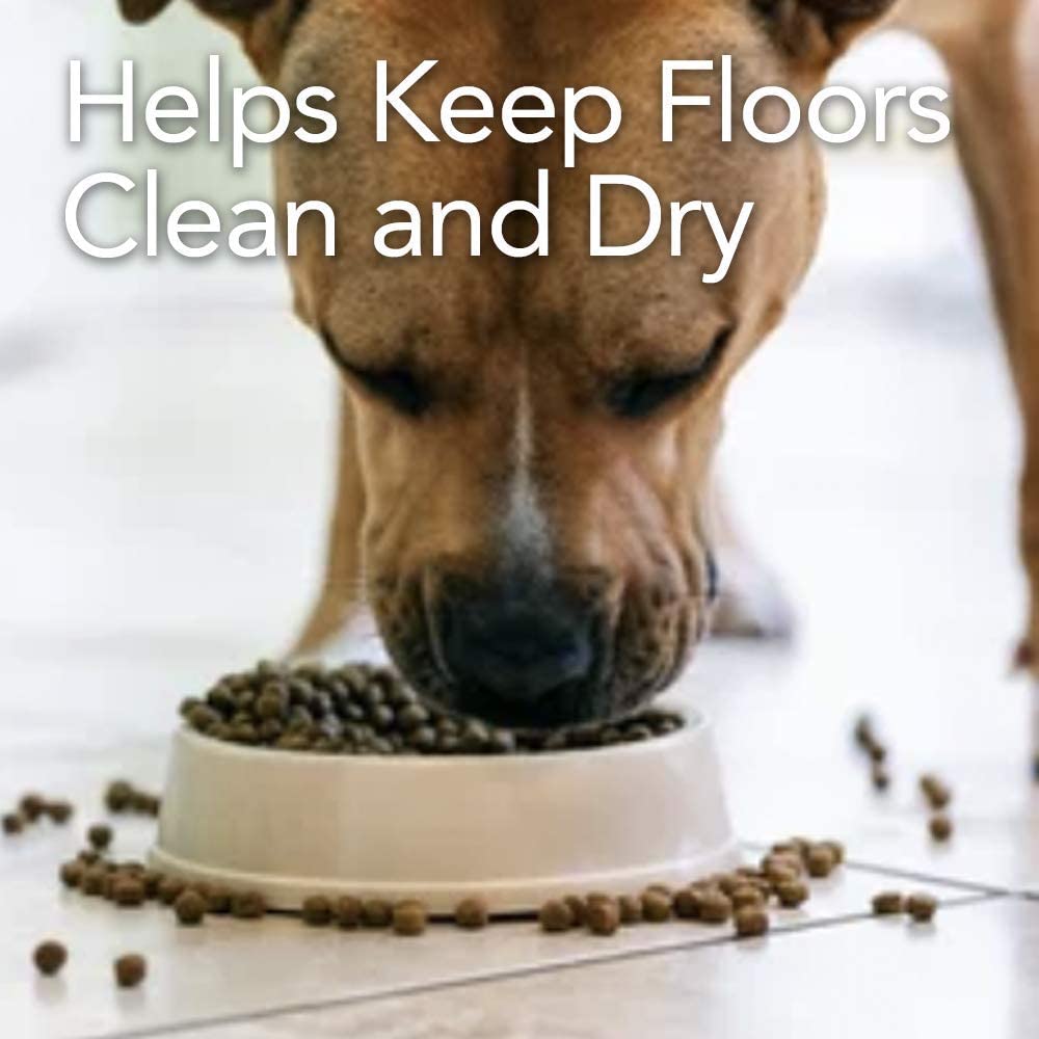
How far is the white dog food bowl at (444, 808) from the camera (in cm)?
121.6
